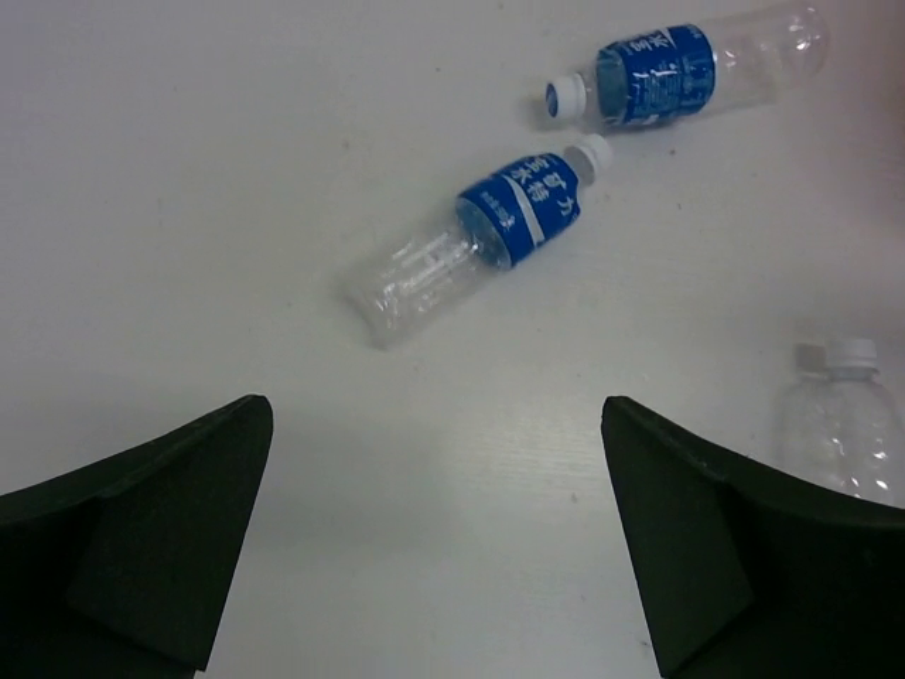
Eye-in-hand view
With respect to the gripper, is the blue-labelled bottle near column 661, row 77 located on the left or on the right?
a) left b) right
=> b
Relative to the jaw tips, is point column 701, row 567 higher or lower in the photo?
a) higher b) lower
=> b
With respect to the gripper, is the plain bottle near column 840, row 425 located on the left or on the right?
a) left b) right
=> b
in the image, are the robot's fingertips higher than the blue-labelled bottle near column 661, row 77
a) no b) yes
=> a
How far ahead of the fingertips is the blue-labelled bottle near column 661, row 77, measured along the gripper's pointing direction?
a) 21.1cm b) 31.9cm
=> b
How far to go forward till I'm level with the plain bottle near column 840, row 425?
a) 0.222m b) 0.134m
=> b
